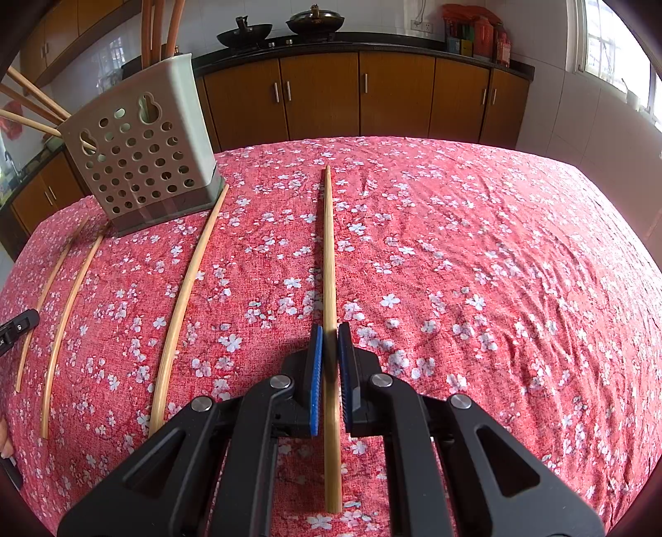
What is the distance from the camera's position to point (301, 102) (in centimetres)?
108.0

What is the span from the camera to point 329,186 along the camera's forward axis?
0.721 ft

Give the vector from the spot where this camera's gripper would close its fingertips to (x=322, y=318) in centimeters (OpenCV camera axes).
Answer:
(-0.6, -0.9, 1.0)

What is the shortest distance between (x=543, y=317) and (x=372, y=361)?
0.130 meters

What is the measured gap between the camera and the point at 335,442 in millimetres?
95

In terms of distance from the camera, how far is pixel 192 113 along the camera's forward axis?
15.7cm

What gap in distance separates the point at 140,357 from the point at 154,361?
1.3 centimetres

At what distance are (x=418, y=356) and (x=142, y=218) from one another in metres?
0.265

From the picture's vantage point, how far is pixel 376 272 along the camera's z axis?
0.159 metres

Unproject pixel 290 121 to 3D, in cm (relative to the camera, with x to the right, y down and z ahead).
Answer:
(-20.6, -76.0, 115.5)

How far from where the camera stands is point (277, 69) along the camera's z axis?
92.6cm

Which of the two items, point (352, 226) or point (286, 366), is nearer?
point (286, 366)

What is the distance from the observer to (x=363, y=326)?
0.444 feet

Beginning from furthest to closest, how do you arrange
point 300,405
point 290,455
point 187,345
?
point 187,345 > point 290,455 > point 300,405

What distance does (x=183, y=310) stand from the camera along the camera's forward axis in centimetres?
14.1

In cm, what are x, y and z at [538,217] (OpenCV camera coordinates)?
(21.5, -5.3, 19.7)

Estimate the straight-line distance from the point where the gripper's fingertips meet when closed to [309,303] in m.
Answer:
0.027

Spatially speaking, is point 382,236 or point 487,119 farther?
point 487,119

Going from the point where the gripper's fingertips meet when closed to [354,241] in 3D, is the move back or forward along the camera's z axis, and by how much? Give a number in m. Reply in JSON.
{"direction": "forward", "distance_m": 0.049}

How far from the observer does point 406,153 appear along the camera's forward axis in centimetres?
27.5

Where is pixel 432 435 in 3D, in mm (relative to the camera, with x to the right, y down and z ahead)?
(32, 53, 64)

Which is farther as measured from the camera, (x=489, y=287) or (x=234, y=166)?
(x=234, y=166)

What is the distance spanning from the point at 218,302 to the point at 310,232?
0.082 metres

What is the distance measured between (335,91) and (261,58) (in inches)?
16.25

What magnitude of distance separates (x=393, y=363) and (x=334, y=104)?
1328 mm

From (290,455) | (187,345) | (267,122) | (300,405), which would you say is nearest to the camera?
(300,405)

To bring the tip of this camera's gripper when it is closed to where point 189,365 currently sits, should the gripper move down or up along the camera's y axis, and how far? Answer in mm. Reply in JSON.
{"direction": "down", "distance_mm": 18}
